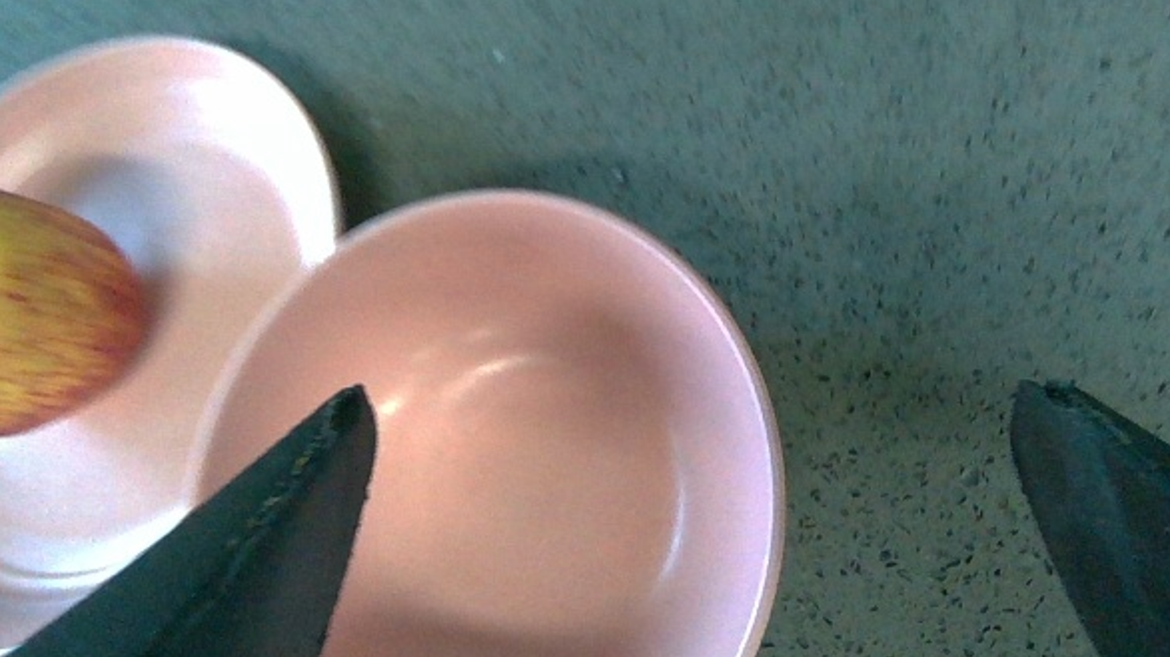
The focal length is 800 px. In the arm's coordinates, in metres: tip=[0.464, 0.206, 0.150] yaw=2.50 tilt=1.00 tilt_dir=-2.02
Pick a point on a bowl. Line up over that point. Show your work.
Bowl: at (502, 436)
Spot straight below the gripper: (735, 483)
Gap right in the picture ≈ -0.071 m
Gap up in the picture ≈ 0.020 m
Picture right, in the arm's axes = (cos(yaw), sin(yaw)) = (cos(2.50), sin(2.50)) = (-0.801, 0.598)
Picture up, in the arm's axes = (-sin(yaw), cos(yaw)) = (-0.598, -0.801)
Move = gap right × picture right + gap up × picture up = -0.071 × (-0.801, 0.598) + 0.020 × (-0.598, -0.801) = (0.045, -0.058) m
Target = tip + move = (0.464, 0.206) + (0.045, -0.058) = (0.509, 0.148) m
Distance to move = √(0.045² + (-0.058)²) = 0.073 m
Lined up to begin with (within 0.02 m)? 0.073 ≥ 0.02, so no
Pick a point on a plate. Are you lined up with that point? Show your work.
Plate: at (166, 134)
Spot straight below the gripper: (735, 483)
Gap right in the picture ≈ -0.211 m
Gap up in the picture ≈ 0.135 m
Picture right, in the arm's axes = (cos(yaw), sin(yaw)) = (cos(2.50), sin(2.50)) = (-0.801, 0.598)
Picture up, in the arm's axes = (-sin(yaw), cos(yaw)) = (-0.598, -0.801)
Move = gap right × picture right + gap up × picture up = -0.211 × (-0.801, 0.598) + 0.135 × (-0.598, -0.801) = (0.088, -0.234) m
Target = tip + move = (0.464, 0.206) + (0.088, -0.234) = (0.552, -0.028) m
Distance to move = √(0.088² + (-0.234)²) = 0.250 m
Lined up (within 0.02 m)? 0.250 ≥ 0.02, so no
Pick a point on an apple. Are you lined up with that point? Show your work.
Apple: at (34, 318)
Spot straight below the gripper: (735, 483)
Gap right in the picture ≈ -0.192 m
Gap up in the picture ≈ 0.046 m
Picture right, in the arm's axes = (cos(yaw), sin(yaw)) = (cos(2.50), sin(2.50)) = (-0.801, 0.598)
Picture up, in the arm's axes = (-sin(yaw), cos(yaw)) = (-0.598, -0.801)
Move = gap right × picture right + gap up × picture up = -0.192 × (-0.801, 0.598) + 0.046 × (-0.598, -0.801) = (0.126, -0.152) m
Target = tip + move = (0.464, 0.206) + (0.126, -0.152) = (0.590, 0.054) m
Distance to move = √(0.126² + (-0.152)²) = 0.197 m
Lined up (within 0.02 m)? 0.197 ≥ 0.02, so no
